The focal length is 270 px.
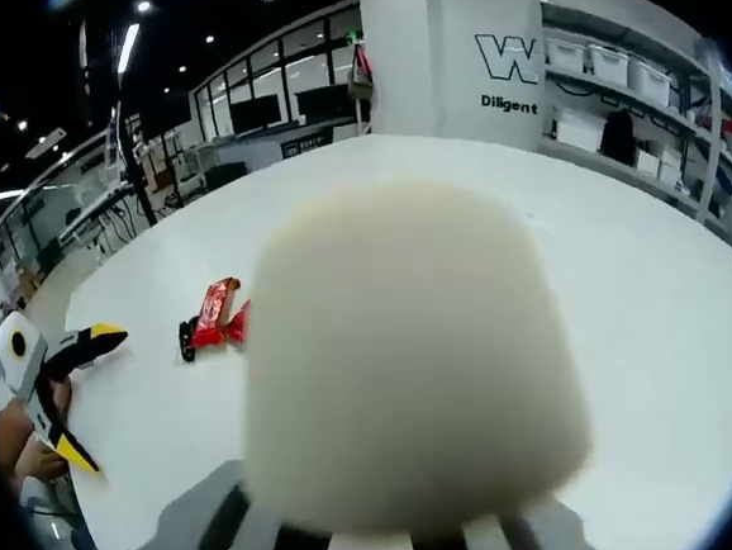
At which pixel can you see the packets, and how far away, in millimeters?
(213, 314), 208 millimeters

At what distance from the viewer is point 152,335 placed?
215 millimetres

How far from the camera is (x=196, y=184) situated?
132.89 inches

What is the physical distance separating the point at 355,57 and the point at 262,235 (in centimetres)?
251.9

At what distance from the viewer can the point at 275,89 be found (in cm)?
330.8

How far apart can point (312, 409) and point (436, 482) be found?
3.37 inches

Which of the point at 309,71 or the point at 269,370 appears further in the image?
the point at 309,71

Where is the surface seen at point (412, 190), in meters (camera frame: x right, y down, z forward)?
(0.074, -0.136, 0.414)

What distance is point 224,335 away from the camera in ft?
0.647

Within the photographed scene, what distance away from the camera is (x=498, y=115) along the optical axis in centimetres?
189.6

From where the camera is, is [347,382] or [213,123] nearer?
[347,382]

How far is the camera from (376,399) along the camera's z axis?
15.1 cm

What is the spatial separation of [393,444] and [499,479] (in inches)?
2.57

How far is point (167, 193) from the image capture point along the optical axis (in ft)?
11.002

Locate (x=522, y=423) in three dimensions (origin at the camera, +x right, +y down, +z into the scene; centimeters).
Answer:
(9.4, 8.9, 12.2)

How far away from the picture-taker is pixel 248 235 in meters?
0.365

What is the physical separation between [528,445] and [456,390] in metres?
0.060

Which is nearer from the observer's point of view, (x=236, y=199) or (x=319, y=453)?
(x=319, y=453)
